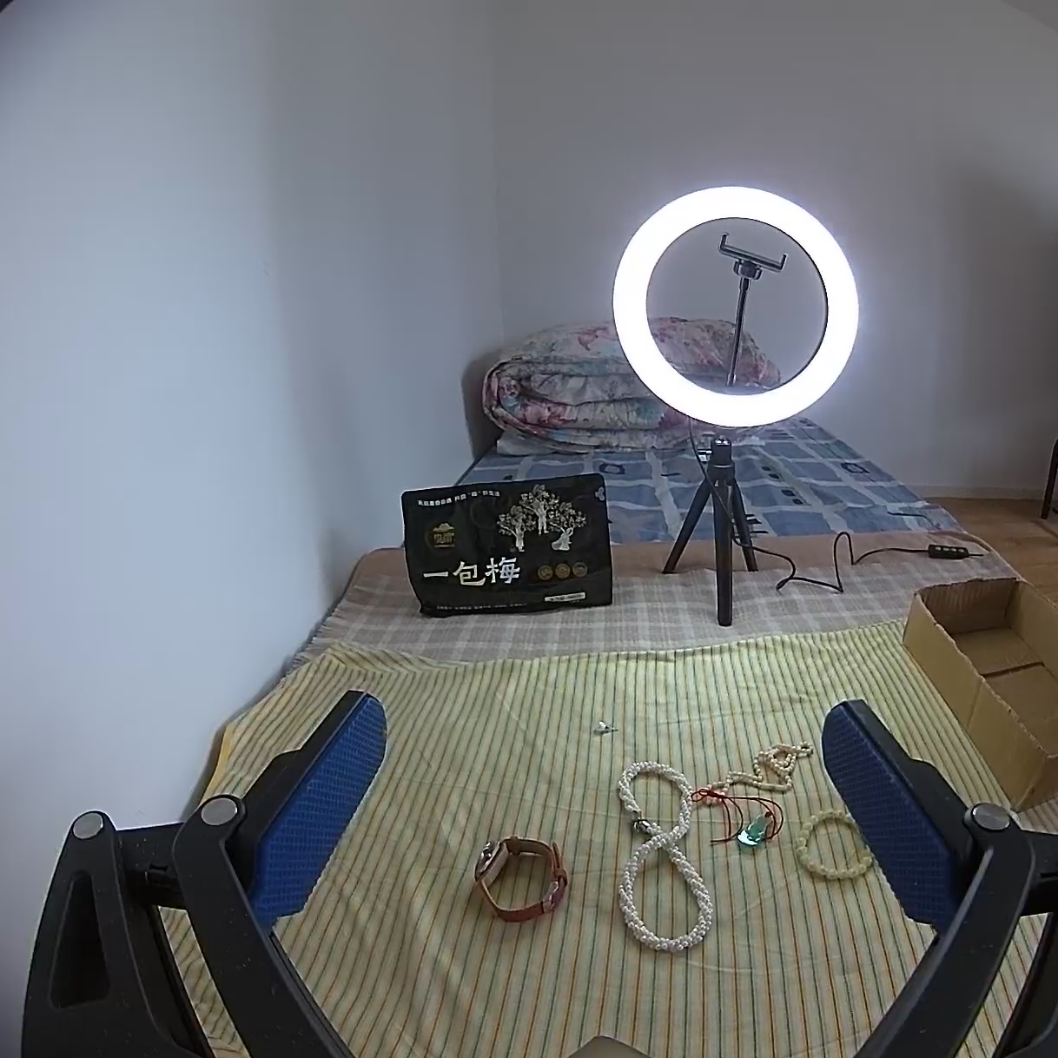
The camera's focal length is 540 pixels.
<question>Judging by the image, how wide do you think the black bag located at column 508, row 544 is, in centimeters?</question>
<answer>14.8 centimeters</answer>
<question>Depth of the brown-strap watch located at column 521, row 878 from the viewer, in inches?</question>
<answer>11.8 inches</answer>
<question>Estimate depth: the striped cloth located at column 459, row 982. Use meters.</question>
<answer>0.226 meters</answer>
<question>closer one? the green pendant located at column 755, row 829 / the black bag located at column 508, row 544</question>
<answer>The green pendant</answer>
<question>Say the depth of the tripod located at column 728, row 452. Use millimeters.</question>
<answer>577 millimeters</answer>
